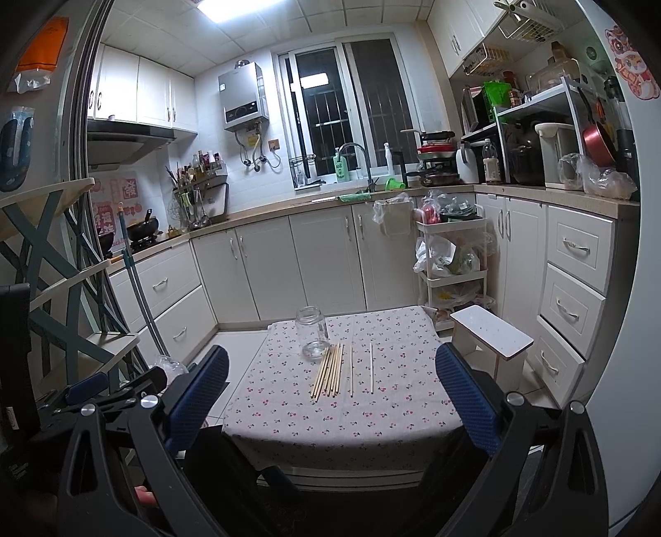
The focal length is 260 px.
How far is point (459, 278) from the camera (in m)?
1.17
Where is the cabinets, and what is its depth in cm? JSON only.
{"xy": [326, 256], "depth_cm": 149.2}
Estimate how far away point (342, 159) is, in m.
1.79
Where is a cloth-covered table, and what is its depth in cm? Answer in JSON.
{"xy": [342, 421], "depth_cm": 43.7}
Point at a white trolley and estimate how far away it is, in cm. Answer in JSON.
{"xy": [450, 264], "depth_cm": 116.7}
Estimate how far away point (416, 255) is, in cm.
127.8
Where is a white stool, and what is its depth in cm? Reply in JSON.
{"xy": [491, 337], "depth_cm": 79.7}
